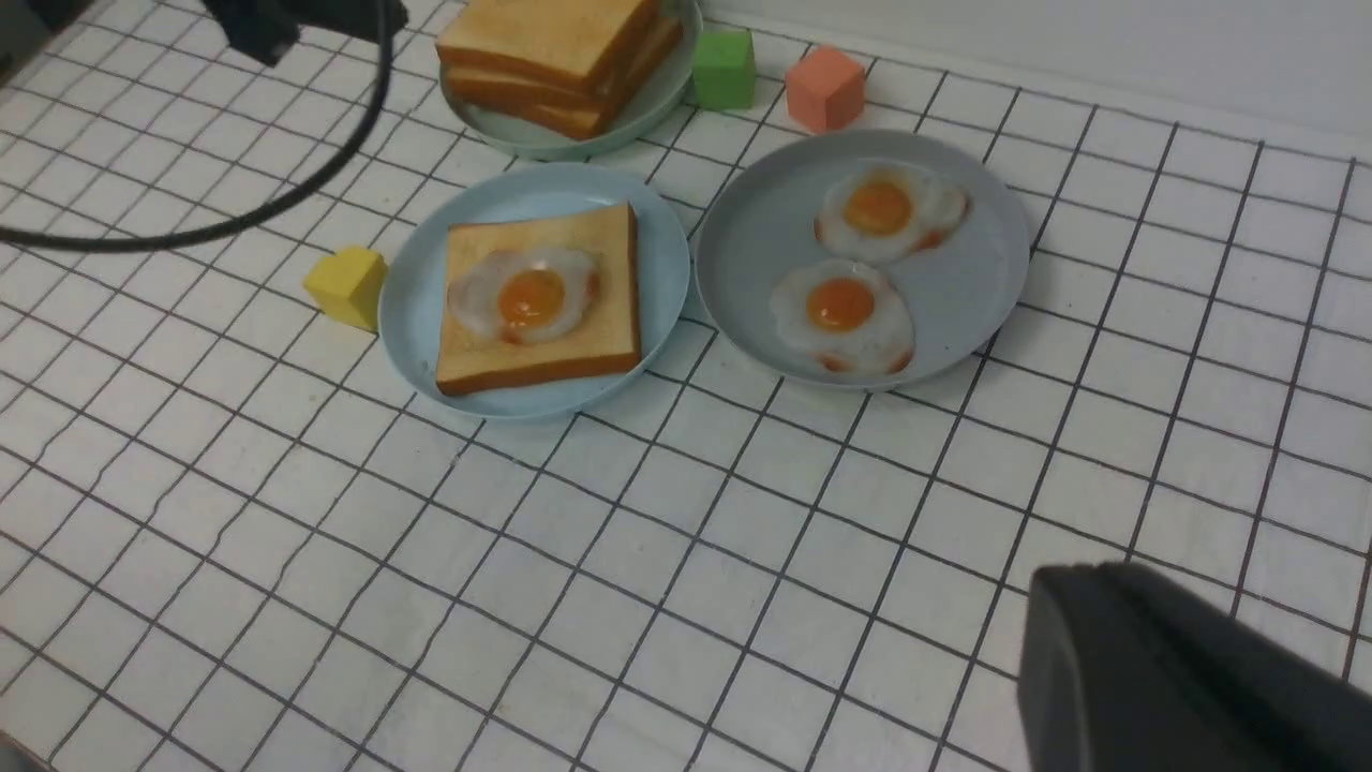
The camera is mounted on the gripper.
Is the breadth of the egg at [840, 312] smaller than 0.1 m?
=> Yes.
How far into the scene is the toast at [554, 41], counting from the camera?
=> The toast at [554, 41] sits about 64.5 cm away.
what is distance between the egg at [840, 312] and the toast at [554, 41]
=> Estimated: 27.7 cm.
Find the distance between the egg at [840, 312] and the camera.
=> I'd estimate 54.2 cm.
